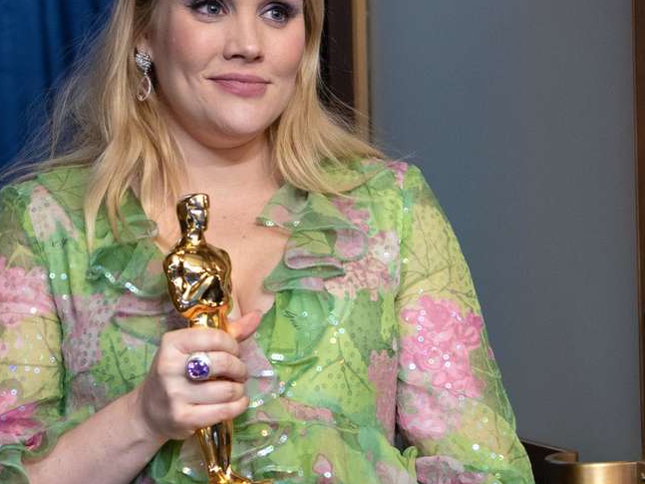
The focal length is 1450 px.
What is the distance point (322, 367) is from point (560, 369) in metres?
0.54

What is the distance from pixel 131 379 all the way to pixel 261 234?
0.25 metres

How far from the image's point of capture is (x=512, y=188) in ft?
7.03

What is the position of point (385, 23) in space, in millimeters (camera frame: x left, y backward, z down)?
(-105, -2423, -365)

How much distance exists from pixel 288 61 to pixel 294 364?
0.36 meters

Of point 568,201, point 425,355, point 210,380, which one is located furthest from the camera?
point 568,201

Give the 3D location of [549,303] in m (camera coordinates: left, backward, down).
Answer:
(-0.32, -2.07, 0.09)

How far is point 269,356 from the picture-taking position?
5.32 ft

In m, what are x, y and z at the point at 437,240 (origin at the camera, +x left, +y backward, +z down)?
(-0.14, -1.76, 0.00)

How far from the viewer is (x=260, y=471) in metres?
1.59

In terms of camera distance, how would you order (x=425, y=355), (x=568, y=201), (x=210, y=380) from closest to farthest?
(x=210, y=380)
(x=425, y=355)
(x=568, y=201)

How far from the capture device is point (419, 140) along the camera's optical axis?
2.36 metres

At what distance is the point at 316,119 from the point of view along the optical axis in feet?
6.08

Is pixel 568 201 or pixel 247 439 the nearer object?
pixel 247 439

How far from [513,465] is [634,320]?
1.13ft

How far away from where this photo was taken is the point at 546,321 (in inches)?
82.0

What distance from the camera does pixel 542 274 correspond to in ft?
6.84

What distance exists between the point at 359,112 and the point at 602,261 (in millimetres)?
608

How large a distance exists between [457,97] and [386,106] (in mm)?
203

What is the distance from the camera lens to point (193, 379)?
1.42m

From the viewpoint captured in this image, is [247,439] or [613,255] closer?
[247,439]

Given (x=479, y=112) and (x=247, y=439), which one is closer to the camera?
(x=247, y=439)

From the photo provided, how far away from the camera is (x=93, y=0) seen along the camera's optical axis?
2446 mm
